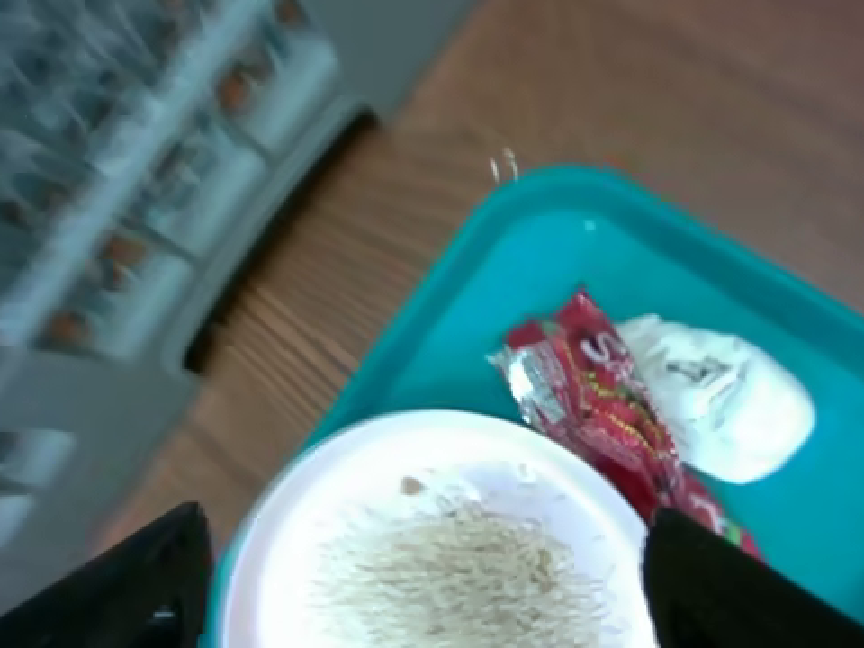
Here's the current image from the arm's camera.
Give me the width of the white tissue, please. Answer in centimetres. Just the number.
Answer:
4.2
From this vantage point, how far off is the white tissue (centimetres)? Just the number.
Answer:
19.9
